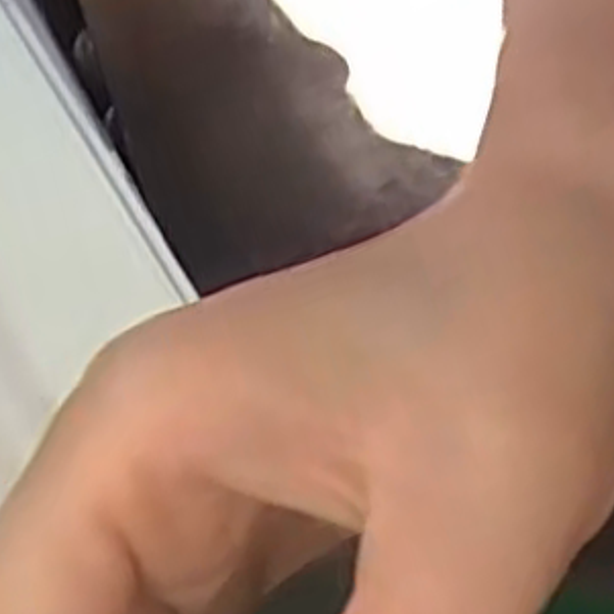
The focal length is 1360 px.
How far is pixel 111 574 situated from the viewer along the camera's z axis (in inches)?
6.44

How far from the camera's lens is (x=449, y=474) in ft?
0.521

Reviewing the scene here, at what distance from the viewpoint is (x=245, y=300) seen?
7.06 inches

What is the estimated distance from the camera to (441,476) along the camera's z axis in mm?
159

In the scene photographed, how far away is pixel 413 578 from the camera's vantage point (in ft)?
0.499

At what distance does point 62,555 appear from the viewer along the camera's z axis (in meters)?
0.161

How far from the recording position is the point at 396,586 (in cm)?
15.3

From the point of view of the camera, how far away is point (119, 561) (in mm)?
164

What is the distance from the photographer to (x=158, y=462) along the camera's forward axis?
0.537ft
